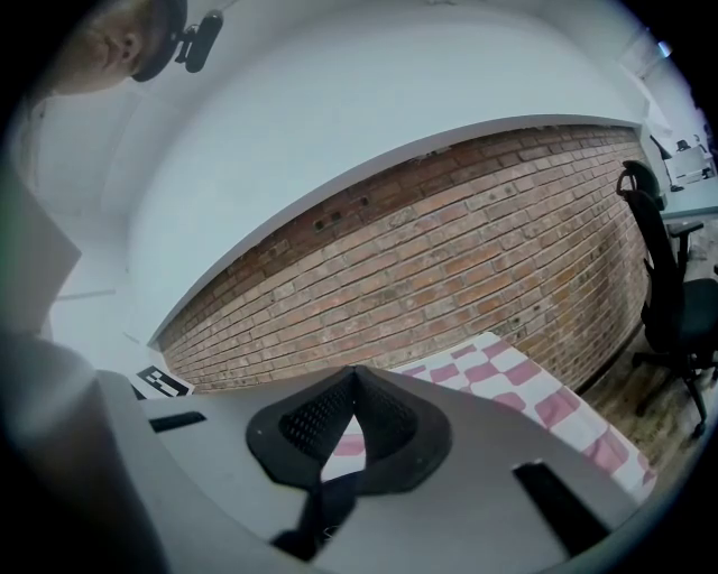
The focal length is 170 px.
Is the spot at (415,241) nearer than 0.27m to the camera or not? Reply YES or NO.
NO
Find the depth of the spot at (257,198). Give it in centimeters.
About 51.3cm from the camera.
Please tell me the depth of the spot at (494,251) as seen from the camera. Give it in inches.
Looks like 19.7in.
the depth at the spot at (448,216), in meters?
Somewhere near 0.525m.
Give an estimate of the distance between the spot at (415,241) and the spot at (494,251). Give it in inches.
~11.3in
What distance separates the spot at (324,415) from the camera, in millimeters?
Close to 68mm.
